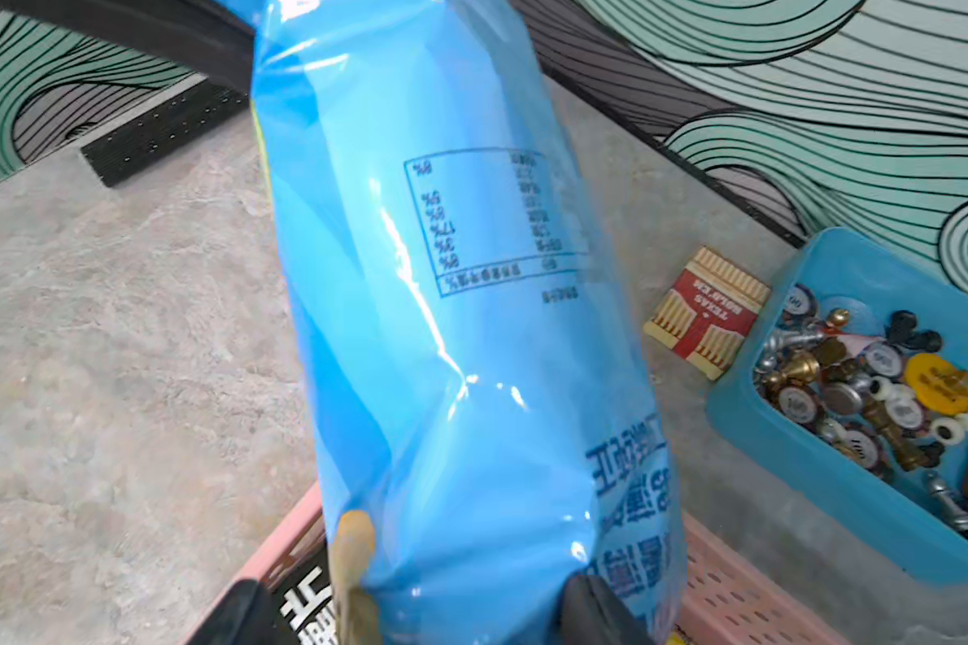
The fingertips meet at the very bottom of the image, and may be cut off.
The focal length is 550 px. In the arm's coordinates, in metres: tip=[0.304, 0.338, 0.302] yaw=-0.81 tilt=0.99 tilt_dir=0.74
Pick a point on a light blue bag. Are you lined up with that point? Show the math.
Light blue bag: pixel (478, 377)
Where the gripper would land if lowered vertically: (412, 608)
Gap right in the image: about 0.011 m
Gap up in the image: about 0.031 m
Image right, in the arm's axes = (cos(yaw), sin(yaw)) = (cos(-0.81), sin(-0.81)) = (0.689, -0.724)
Image up, in the arm's axes = (-sin(yaw), cos(yaw)) = (0.724, 0.689)
Move = gap right * image right + gap up * image up = 0.011 * (0.689, -0.724) + 0.031 * (0.724, 0.689) = (0.030, 0.013) m
New position = tip + move = (0.304, 0.338) + (0.030, 0.013) = (0.334, 0.351) m
Distance to move = sqrt(0.030^2 + 0.013^2) = 0.033 m
Lined up (within 0.02 m)? 0.033 >= 0.02, so no
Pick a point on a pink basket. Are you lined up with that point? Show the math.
Pink basket: pixel (760, 635)
Where the gripper would land if lowered vertically: (412, 608)
Gap right in the image: about 0.219 m
Gap up in the image: about 0.000 m
Image right, in the arm's axes = (cos(yaw), sin(yaw)) = (cos(-0.81), sin(-0.81)) = (0.689, -0.724)
Image up, in the arm's axes = (-sin(yaw), cos(yaw)) = (0.724, 0.689)
Move = gap right * image right + gap up * image up = 0.219 * (0.689, -0.724) + 0.000 * (0.724, 0.689) = (0.151, -0.159) m
New position = tip + move = (0.304, 0.338) + (0.151, -0.159) = (0.455, 0.179) m
Distance to move = sqrt(0.151^2 + (-0.159)^2) = 0.219 m
Lined up (within 0.02 m)? 0.219 >= 0.02, so no
